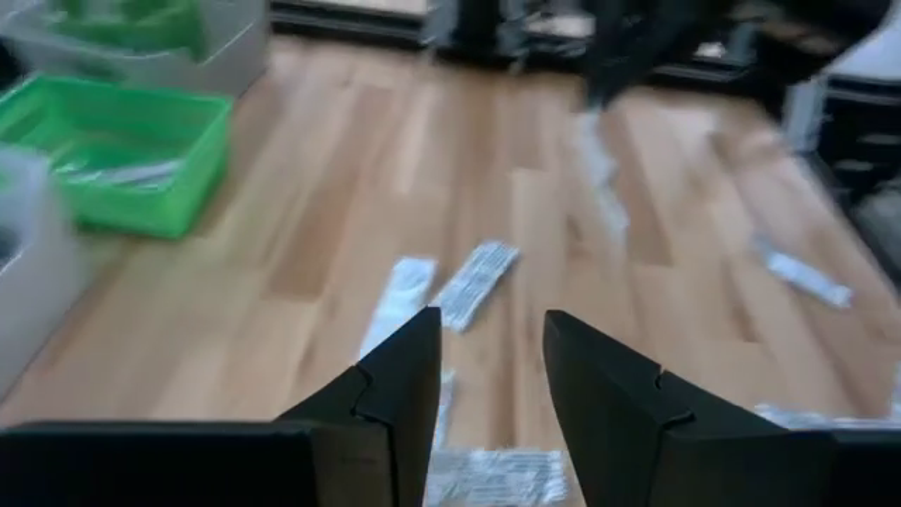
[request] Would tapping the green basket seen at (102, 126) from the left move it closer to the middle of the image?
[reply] Yes
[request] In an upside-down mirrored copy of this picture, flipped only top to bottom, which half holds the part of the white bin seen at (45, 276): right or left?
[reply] Left
